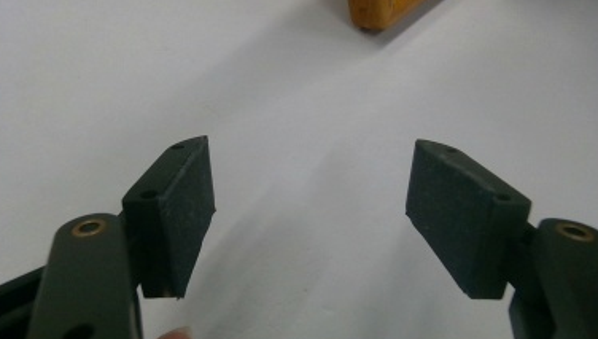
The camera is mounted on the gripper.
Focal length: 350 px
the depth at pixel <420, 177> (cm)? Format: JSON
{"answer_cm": 10.0}

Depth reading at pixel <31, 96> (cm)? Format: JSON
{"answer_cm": 15.3}

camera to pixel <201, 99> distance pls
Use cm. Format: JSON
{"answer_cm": 16.1}

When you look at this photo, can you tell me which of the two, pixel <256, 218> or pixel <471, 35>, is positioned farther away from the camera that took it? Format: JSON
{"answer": "pixel <471, 35>"}

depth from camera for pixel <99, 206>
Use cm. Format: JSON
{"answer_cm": 13.0}

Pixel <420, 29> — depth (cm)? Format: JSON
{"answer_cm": 20.0}

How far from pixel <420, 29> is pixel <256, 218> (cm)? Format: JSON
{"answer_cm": 14.7}

